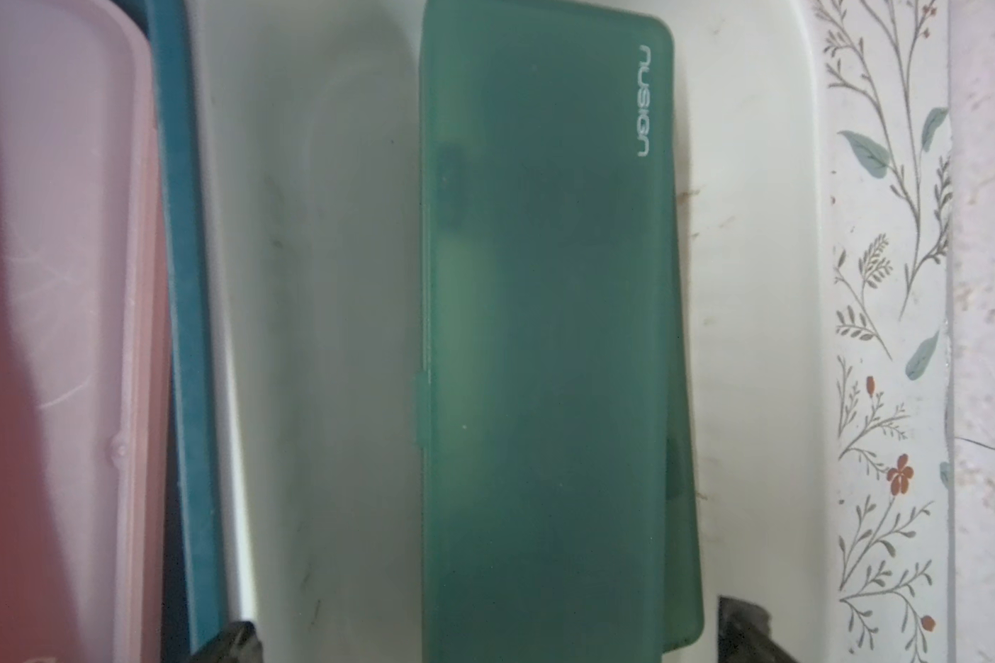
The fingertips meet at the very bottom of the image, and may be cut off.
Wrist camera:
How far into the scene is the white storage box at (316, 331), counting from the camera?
around 15.2 centimeters

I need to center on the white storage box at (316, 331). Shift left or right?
left

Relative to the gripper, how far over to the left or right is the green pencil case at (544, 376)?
right: 1.5 centimeters

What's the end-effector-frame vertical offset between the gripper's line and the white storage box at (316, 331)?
up: 3.3 centimeters

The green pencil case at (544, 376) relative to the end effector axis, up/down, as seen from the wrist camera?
up: 2.8 centimeters

